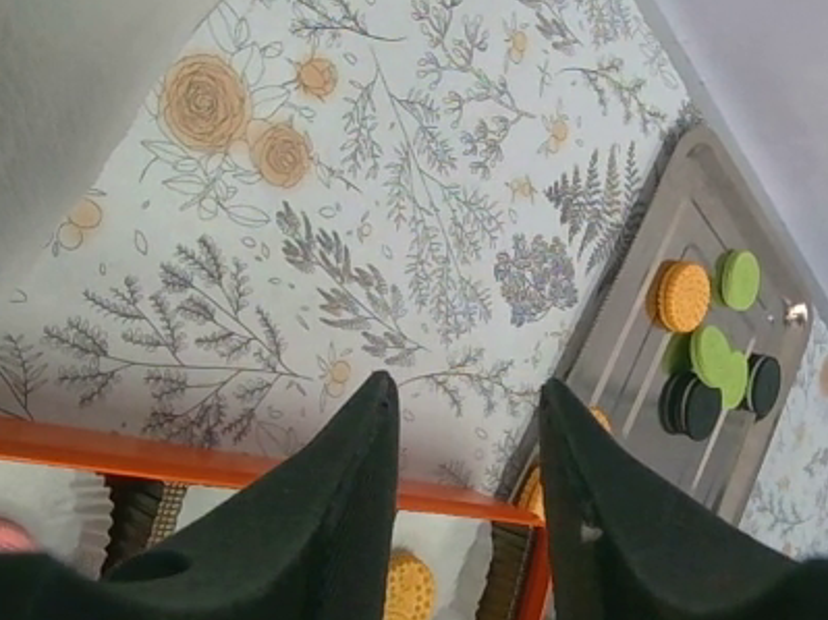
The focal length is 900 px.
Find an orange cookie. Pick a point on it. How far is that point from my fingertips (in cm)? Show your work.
Where the fingertips would meet: pixel (470, 387), depth ≈ 14.9 cm
Orange cookie: pixel (683, 280), depth ≈ 59.8 cm
Forward = object depth - fingertip depth = 59.8 - 14.9 = 44.9 cm
Right of the fingertips ≈ 13.6 cm
Down from the fingertips ≈ -1.5 cm
Distance = √(forward² + right² + down²) = √(44.9² + 13.6² + (-1.5)²) = 46.9 cm
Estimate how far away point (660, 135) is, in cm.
58.6
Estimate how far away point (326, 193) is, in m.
0.404
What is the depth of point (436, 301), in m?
0.459
